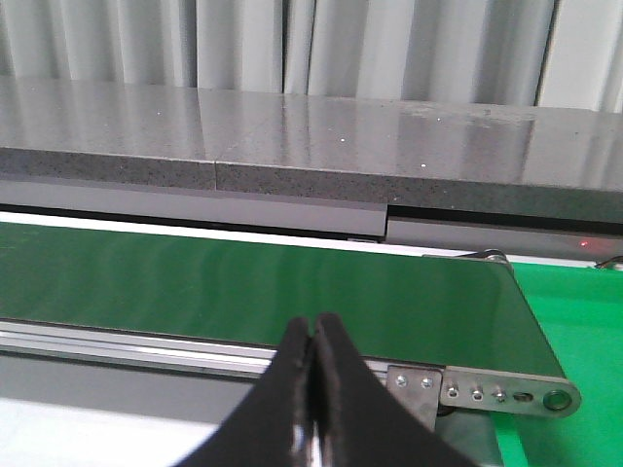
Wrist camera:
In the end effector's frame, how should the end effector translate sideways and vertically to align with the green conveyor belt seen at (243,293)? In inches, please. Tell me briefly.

It's 2.2 in to the left and 4.4 in down.

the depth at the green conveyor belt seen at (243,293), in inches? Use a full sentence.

Measured from the camera, the green conveyor belt seen at (243,293) is 14.8 in away.

